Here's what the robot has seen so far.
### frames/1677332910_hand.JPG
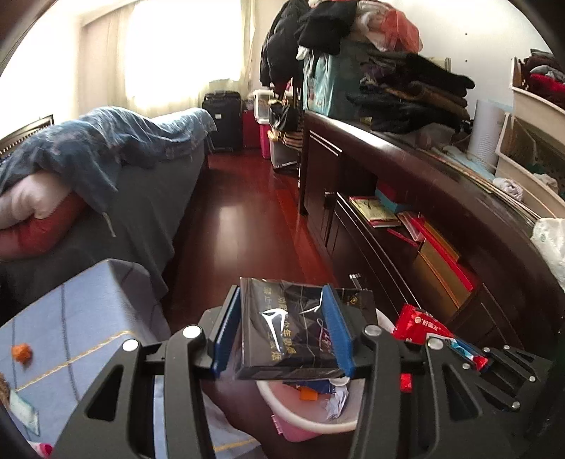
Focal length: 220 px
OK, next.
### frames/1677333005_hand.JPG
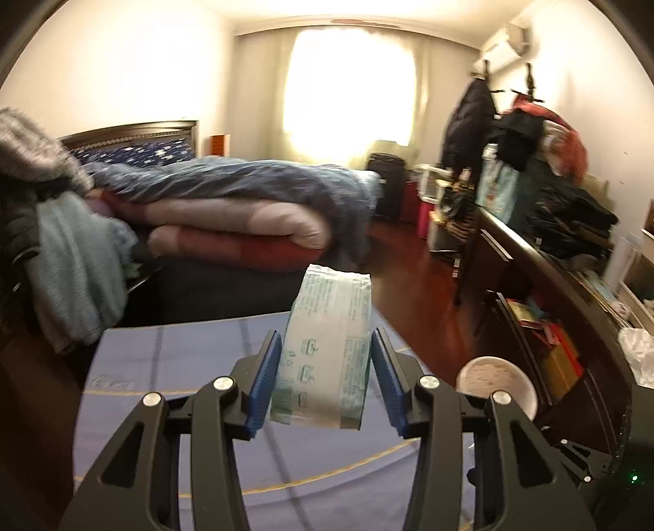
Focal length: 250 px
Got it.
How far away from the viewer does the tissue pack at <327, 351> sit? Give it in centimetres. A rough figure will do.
11

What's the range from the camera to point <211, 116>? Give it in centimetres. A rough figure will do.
249

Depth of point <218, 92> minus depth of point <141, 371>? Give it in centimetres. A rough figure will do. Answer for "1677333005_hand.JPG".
212

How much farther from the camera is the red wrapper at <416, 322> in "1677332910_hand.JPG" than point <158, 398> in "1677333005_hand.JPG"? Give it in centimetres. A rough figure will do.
10

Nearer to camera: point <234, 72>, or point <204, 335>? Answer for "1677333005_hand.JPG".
point <204, 335>

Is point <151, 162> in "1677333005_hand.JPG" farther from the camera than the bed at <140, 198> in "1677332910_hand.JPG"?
yes

